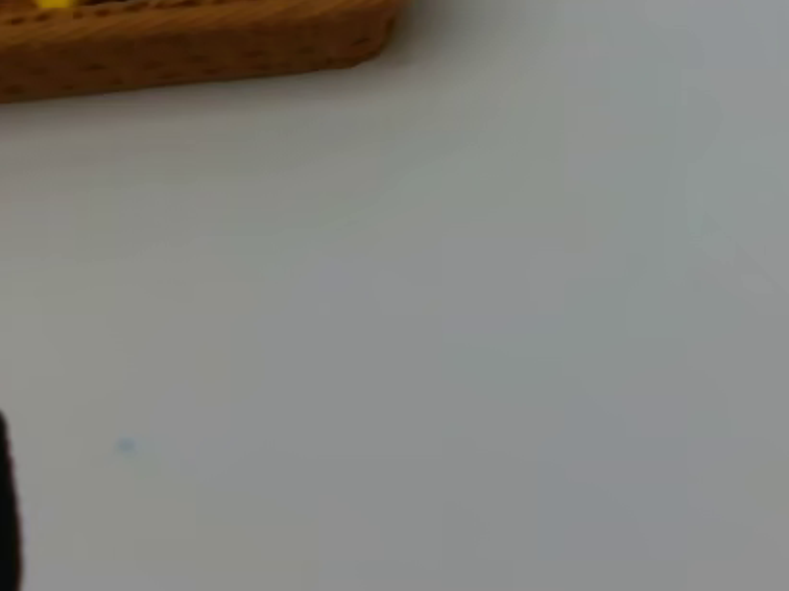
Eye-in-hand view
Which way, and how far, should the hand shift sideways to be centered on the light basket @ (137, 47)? left 0.136 m
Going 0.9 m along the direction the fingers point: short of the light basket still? no
